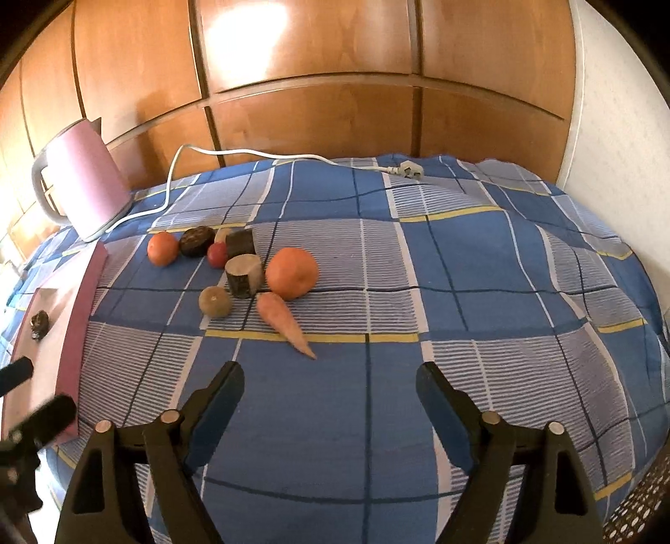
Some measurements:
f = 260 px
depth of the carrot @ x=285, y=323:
0.173 meters
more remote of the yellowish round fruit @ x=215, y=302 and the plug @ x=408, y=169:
the plug
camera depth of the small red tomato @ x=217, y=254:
0.229 meters
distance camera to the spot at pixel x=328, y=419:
0.136 meters
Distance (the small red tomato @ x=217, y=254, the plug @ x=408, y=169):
0.278 meters
